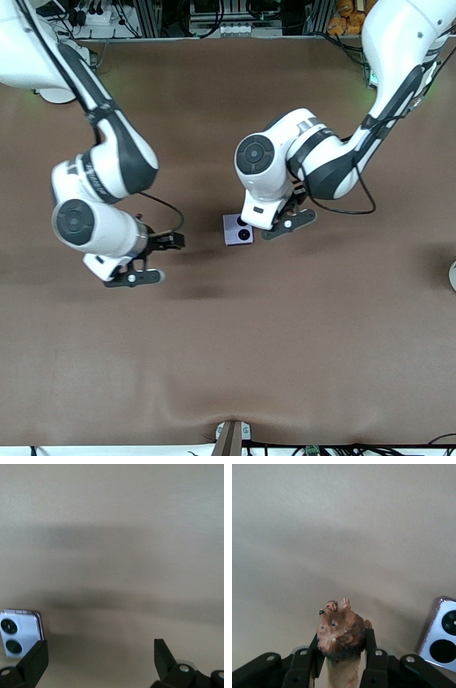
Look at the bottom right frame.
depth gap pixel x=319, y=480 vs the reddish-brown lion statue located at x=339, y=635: 12.8 cm
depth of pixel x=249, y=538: 29.5 cm
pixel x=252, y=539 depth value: 29.4 cm
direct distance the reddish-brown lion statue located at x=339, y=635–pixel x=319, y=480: 21.0 cm
